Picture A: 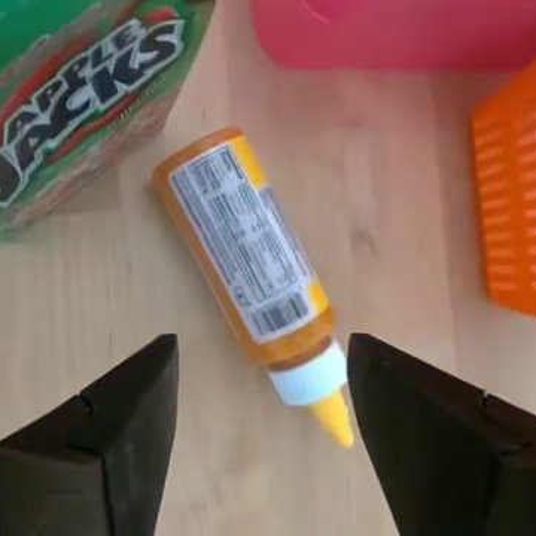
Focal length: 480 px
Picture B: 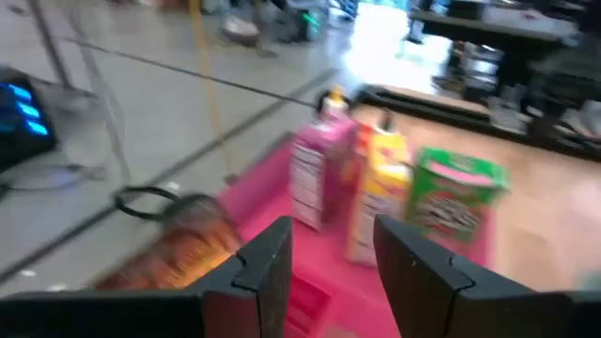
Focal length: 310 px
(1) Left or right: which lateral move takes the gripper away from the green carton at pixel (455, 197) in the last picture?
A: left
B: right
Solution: A
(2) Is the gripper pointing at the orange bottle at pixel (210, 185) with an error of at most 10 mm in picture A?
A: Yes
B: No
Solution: B
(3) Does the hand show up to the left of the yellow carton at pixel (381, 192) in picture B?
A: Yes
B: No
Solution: A
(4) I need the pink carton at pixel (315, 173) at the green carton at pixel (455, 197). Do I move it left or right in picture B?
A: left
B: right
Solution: B
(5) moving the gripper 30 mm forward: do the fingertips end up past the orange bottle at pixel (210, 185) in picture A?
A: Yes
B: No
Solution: B
